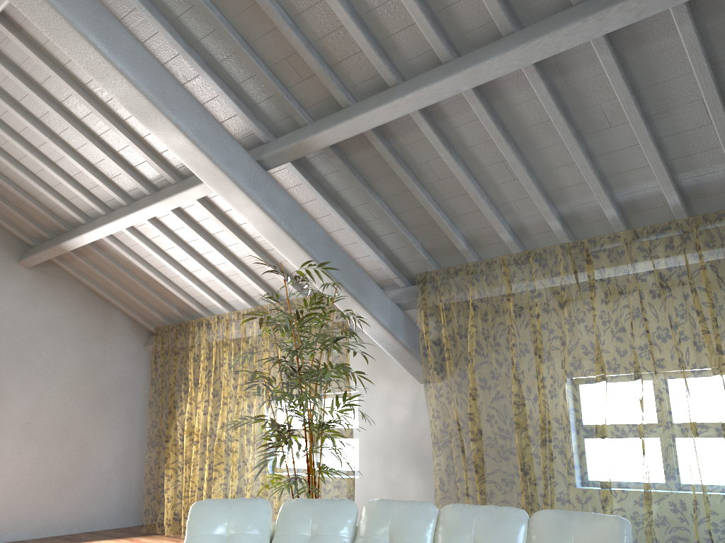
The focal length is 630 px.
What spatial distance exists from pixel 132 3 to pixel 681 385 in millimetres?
8720

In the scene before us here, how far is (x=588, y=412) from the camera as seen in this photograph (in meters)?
10.2

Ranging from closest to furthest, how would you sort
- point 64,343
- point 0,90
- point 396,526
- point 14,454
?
1. point 396,526
2. point 0,90
3. point 14,454
4. point 64,343

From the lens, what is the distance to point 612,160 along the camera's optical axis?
14.2 ft

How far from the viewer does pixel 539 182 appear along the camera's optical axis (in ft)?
15.3

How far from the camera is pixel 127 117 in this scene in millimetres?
5378

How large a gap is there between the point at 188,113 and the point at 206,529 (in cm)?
278

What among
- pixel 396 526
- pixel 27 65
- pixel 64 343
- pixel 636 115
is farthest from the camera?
pixel 64 343

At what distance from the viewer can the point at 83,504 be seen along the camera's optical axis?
7847 millimetres

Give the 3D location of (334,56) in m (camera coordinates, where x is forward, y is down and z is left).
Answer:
(4.27, -1.47, 0.19)

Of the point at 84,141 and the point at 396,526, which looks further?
the point at 84,141

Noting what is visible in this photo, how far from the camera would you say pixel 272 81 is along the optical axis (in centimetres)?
453

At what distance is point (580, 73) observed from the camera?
3.85 metres

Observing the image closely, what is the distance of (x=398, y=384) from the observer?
22.2 ft

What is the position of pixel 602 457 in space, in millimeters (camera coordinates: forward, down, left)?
(13820, 4106, -5275)

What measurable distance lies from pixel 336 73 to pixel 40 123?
3122 millimetres

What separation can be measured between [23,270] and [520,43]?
675 centimetres

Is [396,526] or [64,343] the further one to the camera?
[64,343]

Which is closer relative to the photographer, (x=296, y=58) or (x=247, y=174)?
(x=296, y=58)

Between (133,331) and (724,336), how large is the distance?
28.1ft

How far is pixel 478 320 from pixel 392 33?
8.25 meters

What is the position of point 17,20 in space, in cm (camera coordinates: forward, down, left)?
(484, -193, 266)

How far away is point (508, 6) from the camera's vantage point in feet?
12.0
